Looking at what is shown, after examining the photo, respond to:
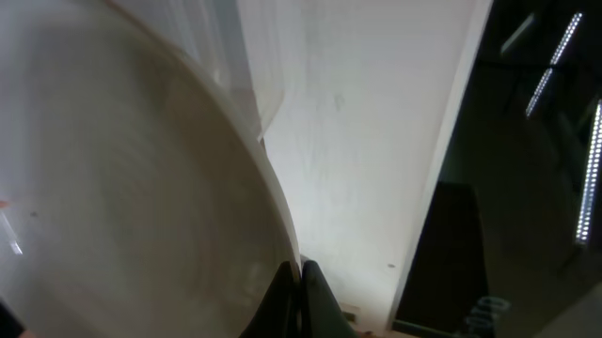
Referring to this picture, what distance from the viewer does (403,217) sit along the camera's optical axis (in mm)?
737

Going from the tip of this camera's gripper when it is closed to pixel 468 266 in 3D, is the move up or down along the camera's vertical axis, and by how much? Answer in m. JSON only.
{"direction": "down", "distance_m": 0.326}

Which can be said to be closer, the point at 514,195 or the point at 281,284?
the point at 281,284

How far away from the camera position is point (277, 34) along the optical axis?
515mm

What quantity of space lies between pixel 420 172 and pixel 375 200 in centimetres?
13.5

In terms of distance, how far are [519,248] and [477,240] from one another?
148 mm

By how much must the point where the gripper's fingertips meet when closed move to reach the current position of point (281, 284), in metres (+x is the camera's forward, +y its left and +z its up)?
(-0.020, 0.004, 0.005)

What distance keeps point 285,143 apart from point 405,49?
0.311 meters

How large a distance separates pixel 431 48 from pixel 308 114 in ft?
0.805

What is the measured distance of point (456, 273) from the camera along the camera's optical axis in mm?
1122

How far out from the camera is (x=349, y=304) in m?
1.131

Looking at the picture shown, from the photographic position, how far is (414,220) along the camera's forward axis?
73.2cm

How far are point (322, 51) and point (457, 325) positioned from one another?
114.5cm

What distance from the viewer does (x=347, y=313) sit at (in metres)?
1.191

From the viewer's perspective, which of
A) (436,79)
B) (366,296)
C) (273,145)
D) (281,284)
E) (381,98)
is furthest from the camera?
(366,296)

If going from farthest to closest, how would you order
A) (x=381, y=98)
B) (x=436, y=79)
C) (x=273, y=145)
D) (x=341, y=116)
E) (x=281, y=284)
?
(x=273, y=145)
(x=341, y=116)
(x=381, y=98)
(x=436, y=79)
(x=281, y=284)

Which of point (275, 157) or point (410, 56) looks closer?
point (410, 56)

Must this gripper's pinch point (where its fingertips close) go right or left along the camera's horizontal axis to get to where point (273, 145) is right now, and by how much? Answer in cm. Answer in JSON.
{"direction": "left", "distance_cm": 6.5}

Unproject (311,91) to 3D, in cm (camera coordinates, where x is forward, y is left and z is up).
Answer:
(57.2, -1.7, 14.6)

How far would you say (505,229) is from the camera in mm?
1173

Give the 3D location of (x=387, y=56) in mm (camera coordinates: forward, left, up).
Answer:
(494, -137, 183)

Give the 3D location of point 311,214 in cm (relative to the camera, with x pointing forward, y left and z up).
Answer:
(82.8, -2.5, -12.2)

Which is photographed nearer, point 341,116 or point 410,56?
point 410,56

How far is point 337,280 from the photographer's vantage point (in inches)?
40.70

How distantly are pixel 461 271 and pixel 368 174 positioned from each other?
73.1cm

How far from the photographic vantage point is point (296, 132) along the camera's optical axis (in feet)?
2.129

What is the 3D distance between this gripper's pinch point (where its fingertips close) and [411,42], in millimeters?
470
